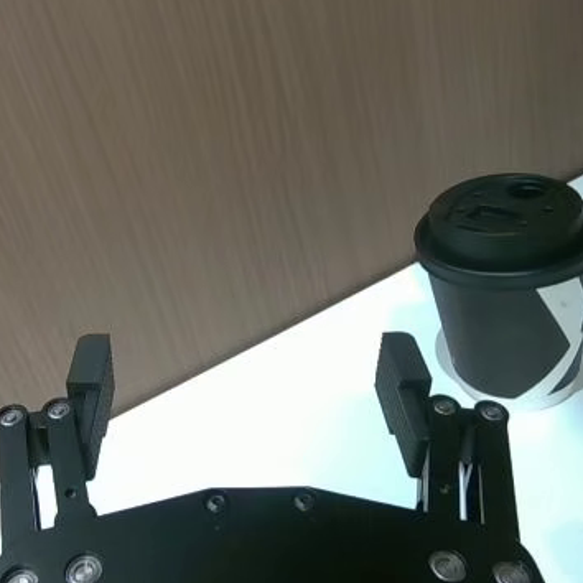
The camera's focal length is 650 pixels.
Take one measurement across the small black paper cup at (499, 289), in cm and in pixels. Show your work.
Real span ≈ 11.9 cm
Opposite edges: (477, 395), (524, 174)
Apparent span = √((524 - 477)² + (395 - 174)²) = 226 px
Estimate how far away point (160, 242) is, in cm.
40.4
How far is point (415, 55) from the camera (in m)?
0.443
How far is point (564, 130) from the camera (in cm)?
52.8
